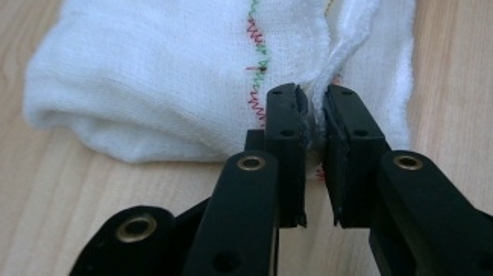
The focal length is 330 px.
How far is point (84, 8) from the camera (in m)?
0.12
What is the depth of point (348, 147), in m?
0.08
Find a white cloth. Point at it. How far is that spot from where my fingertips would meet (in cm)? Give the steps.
Where the fingertips would meet: at (316, 140), depth ≈ 11.2 cm
White cloth: at (150, 61), depth ≈ 10.5 cm
Ahead = object depth − fingertip depth = 10.5 − 11.2 = -0.7 cm
Right of the fingertips ≈ -5.4 cm
Down from the fingertips ≈ -2.6 cm
Distance = √(ahead² + right² + down²) = √((-0.7)² + (-5.4)² + (-2.6)²) = 6.0 cm
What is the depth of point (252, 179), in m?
0.07
